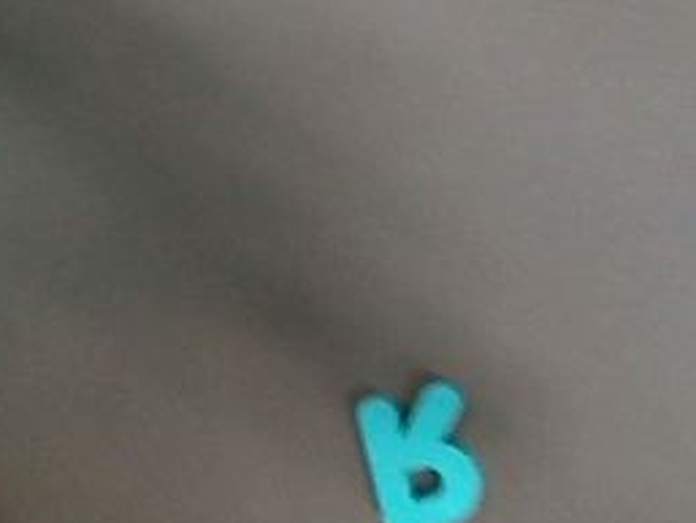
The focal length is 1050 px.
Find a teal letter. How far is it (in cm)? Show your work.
Position in the image: (418, 462)
Edges: (369, 472), (469, 450)
Span in pixels = sqrt((469 - 369)^2 + (472 - 450)^2) = 102 px
True span ≈ 2.5 cm
Distance from the camera = focal length * true span / span in pixels = 1050 * 2.5 / 102 = 25.7 cm
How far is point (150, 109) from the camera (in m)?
0.27
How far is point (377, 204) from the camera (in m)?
0.26
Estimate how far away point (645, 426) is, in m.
0.26
